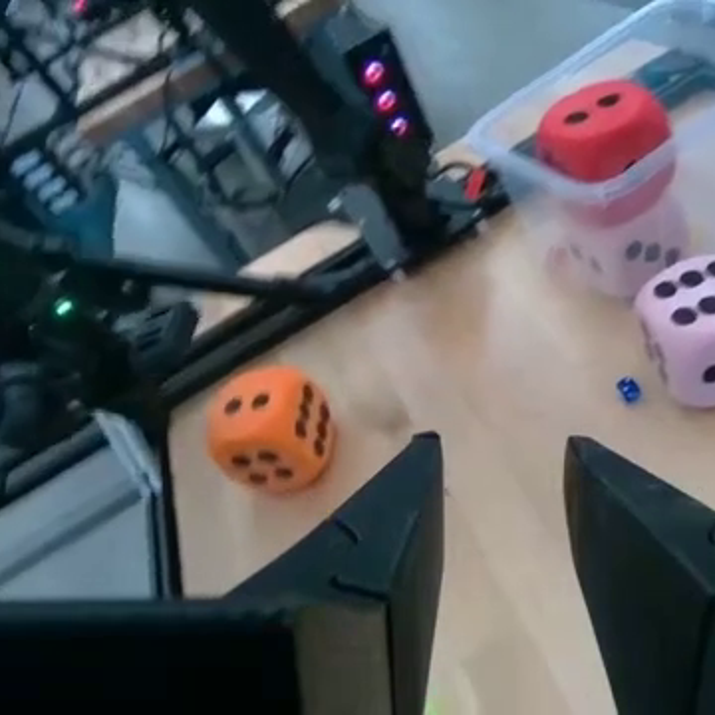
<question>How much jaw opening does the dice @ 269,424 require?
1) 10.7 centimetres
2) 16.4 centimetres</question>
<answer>1</answer>
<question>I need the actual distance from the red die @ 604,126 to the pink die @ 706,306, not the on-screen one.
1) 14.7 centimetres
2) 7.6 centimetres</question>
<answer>1</answer>
